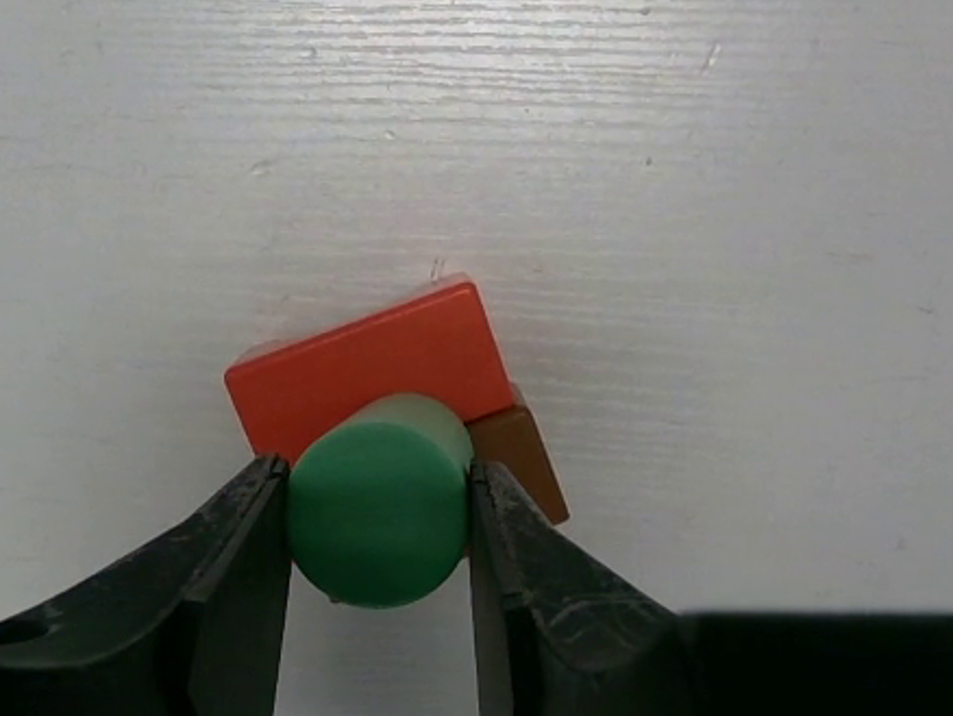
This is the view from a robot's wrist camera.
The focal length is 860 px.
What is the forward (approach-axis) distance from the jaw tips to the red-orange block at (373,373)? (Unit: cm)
4.0 cm.
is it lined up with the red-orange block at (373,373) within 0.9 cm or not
No.
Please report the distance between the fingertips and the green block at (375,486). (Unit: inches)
0.4 in.
